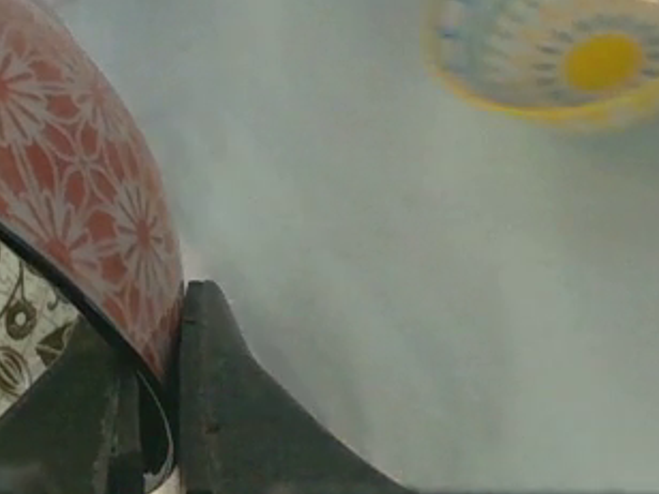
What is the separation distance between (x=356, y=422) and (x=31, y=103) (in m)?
0.29

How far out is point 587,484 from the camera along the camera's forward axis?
1.104 ft

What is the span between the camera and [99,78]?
0.12 m

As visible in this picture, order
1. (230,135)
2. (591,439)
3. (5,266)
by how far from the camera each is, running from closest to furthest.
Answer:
(5,266)
(591,439)
(230,135)

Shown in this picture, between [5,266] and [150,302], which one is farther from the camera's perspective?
[5,266]

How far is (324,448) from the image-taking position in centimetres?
8.6

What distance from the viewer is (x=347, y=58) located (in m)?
0.48

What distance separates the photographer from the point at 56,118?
106 mm

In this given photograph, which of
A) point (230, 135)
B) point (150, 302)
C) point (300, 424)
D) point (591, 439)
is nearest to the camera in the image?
point (300, 424)

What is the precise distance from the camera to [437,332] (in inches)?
15.19

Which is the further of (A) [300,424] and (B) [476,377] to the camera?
(B) [476,377]

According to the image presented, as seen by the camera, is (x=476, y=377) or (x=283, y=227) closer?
(x=476, y=377)

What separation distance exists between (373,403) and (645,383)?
99 millimetres

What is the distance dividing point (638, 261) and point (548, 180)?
0.05 meters

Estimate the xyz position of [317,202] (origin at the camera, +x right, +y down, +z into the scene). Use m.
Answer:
(-0.007, -0.022, 0.444)

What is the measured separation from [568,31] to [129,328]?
358 mm

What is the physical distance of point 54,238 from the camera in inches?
3.86

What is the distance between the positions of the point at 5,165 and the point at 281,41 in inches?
16.82

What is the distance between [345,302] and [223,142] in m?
0.13

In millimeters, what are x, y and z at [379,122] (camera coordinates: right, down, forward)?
(22, -60, 454)

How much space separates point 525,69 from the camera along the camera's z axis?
42.0 centimetres

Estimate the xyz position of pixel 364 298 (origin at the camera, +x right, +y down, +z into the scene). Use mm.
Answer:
(13, 22, 408)

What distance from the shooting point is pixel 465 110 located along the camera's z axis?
17.25 inches
